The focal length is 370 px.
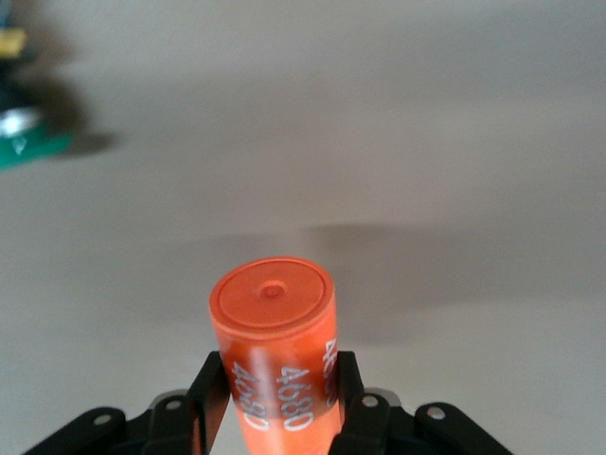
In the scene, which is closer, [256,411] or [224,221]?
[256,411]

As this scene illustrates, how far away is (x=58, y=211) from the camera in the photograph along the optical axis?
18.8 centimetres

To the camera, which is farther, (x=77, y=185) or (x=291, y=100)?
(x=77, y=185)

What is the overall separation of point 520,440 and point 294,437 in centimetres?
23.6

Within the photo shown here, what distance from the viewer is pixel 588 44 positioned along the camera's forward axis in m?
0.143

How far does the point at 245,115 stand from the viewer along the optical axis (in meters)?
0.161

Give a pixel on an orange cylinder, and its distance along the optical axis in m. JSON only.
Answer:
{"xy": [275, 341], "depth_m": 0.117}

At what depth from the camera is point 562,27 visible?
0.460ft

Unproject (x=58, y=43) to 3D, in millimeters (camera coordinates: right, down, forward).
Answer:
(-101, -77, 148)

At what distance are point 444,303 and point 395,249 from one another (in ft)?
0.162

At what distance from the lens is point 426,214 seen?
7.20 inches

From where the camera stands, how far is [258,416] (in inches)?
5.34

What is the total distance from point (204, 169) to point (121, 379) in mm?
175

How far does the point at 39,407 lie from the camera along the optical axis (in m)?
0.273

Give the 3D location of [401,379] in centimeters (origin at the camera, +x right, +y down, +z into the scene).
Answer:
(6.4, 10.0, 24.6)

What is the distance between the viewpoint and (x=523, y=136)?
0.162m

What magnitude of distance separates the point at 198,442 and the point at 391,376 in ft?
0.530

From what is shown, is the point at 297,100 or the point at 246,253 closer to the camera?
the point at 297,100
